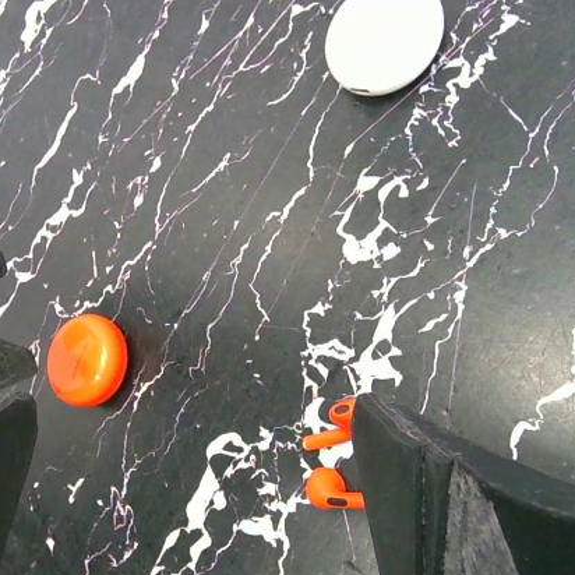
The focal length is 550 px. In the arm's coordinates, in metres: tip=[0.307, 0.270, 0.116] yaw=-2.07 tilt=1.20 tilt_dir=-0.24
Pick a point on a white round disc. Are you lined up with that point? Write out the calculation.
White round disc: pixel (381, 45)
Spot straight below the gripper: (323, 427)
Gap right in the picture ~ 0.040 m
Gap up in the picture ~ 0.158 m
Picture right, in the arm's axes = (cos(yaw), sin(yaw)) = (cos(-2.07), sin(-2.07)) = (-0.479, -0.878)
Picture up, in the arm's axes = (-sin(yaw), cos(yaw)) = (0.878, -0.479)
Move = gap right * picture right + gap up * picture up = 0.040 * (-0.479, -0.878) + 0.158 * (0.878, -0.479) = (0.120, -0.111) m
Target = tip + move = (0.307, 0.270) + (0.120, -0.111) = (0.427, 0.159) m
Length of the move = sqrt(0.120**2 + (-0.111)**2) = 0.163 m
Lined up (within 0.02 m)? 0.163 >= 0.02, so no
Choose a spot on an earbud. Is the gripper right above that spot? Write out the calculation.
Earbud: pixel (325, 484)
Spot straight below the gripper: (323, 427)
Gap right in the picture ~ 0.002 m
Gap up in the picture ~ -0.023 m
Picture right, in the arm's axes = (cos(yaw), sin(yaw)) = (cos(-2.07), sin(-2.07)) = (-0.479, -0.878)
Picture up, in the arm's axes = (-sin(yaw), cos(yaw)) = (0.878, -0.479)
Move = gap right * picture right + gap up * picture up = 0.002 * (-0.479, -0.878) + (-0.023) * (0.878, -0.479) = (-0.021, 0.009) m
Target = tip + move = (0.307, 0.270) + (-0.021, 0.009) = (0.286, 0.279) m
Length of the move = sqrt((-0.021)**2 + 0.009**2) = 0.023 m
Lined up (within 0.02 m)? 0.023 >= 0.02, so no
